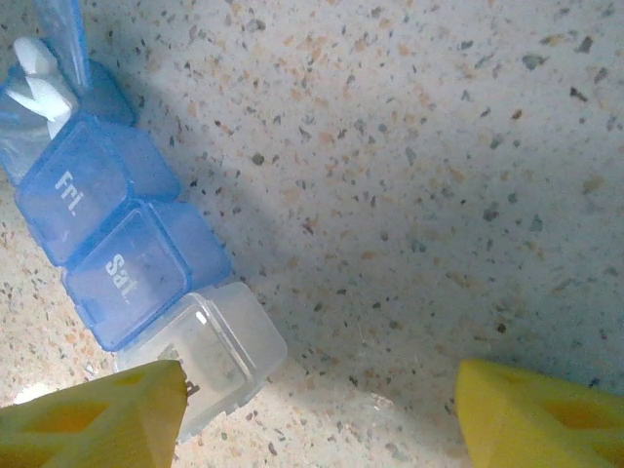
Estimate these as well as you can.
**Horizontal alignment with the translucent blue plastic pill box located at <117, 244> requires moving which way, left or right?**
left

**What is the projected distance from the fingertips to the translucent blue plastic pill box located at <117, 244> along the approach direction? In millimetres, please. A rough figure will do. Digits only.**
22

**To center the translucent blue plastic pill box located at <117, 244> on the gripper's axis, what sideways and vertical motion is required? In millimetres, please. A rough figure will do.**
54 to the left / 26 up

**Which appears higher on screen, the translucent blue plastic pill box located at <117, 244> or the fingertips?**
the translucent blue plastic pill box located at <117, 244>

